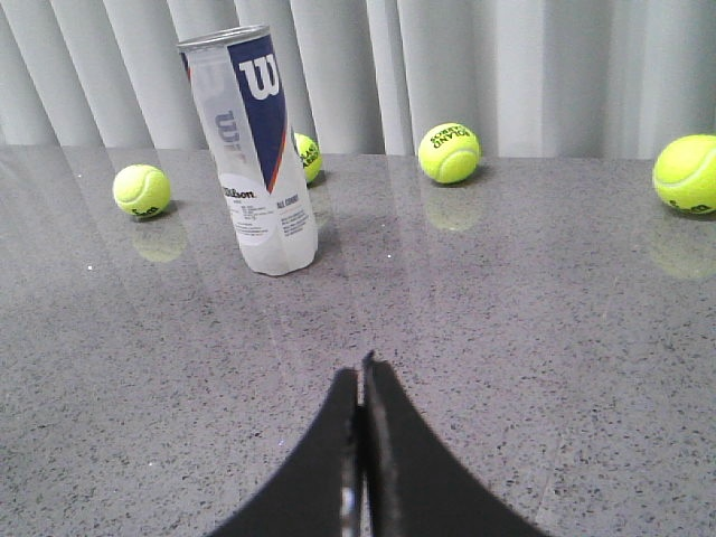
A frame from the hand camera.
**Give the depth of the point at (60, 206) relative to the camera.**
Its depth is about 80.9 centimeters.

**Estimate the true distance between the point at (152, 189) and the point at (622, 60).**
55.6 centimeters

**the depth at the point at (152, 189)?**
That's 67.9 centimeters.

